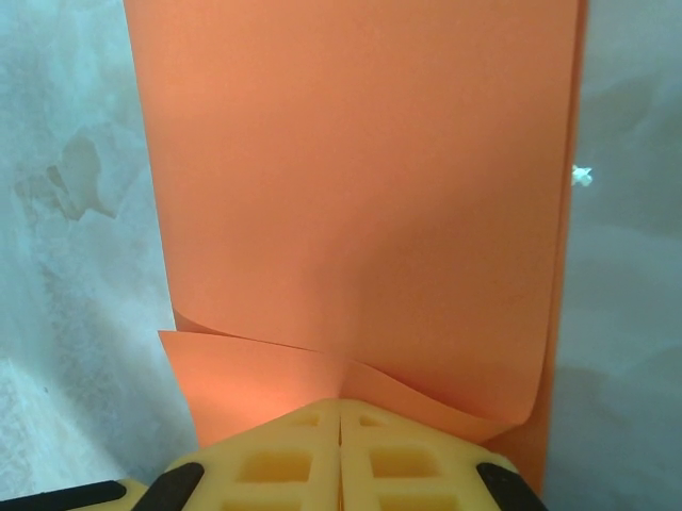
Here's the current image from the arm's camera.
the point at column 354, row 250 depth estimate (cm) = 8.0
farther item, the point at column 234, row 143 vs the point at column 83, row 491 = point at column 83, row 491
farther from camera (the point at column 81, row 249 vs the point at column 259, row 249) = point at column 81, row 249
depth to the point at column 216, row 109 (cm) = 9.3
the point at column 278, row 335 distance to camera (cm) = 9.8
